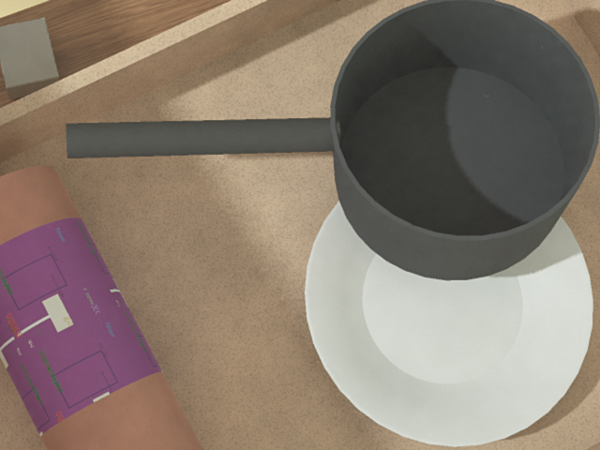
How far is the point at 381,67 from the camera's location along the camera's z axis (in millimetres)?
803

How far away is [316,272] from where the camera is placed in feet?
2.623

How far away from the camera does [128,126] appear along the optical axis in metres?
0.707

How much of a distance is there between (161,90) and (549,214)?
30.3 centimetres

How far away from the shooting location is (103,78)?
0.762 metres

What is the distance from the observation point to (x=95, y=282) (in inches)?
28.52

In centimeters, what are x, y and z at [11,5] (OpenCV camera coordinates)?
(-46.5, -35.5, 183.0)

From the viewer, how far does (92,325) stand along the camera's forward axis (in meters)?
0.709

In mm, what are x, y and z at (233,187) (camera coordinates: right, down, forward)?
(-48, -28, 829)

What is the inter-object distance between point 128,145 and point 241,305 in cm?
16.3

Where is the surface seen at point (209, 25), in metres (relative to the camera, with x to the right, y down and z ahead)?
(-0.062, -0.136, 0.778)

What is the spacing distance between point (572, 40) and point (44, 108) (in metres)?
0.410

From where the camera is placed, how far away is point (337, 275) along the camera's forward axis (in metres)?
0.811

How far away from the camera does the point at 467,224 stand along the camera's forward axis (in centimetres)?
79.8

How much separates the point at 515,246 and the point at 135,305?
0.871 feet

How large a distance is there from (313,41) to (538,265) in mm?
236

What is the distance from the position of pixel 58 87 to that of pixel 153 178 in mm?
105

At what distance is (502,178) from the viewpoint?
0.809m
